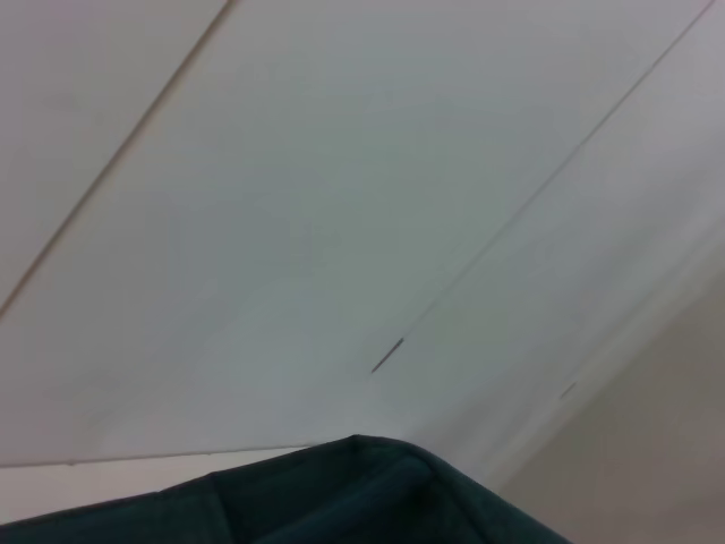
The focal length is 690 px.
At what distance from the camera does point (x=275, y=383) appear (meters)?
0.544
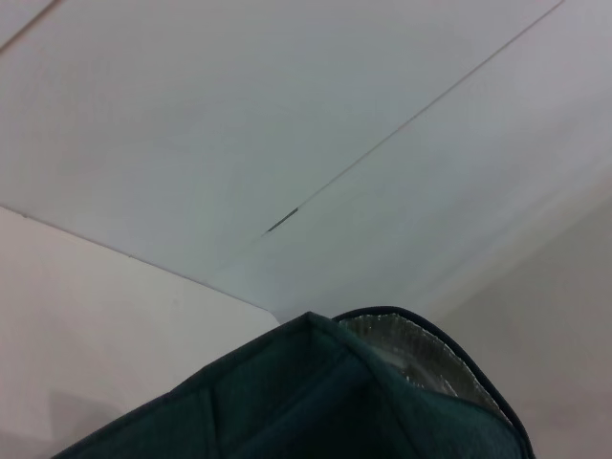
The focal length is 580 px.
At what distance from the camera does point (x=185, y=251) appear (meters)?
0.613
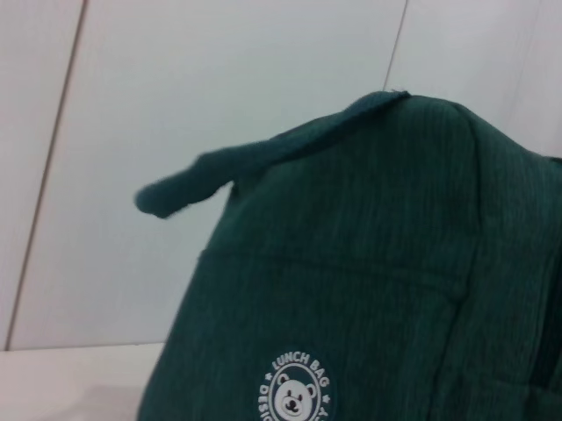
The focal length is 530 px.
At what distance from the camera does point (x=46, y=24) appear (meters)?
0.375
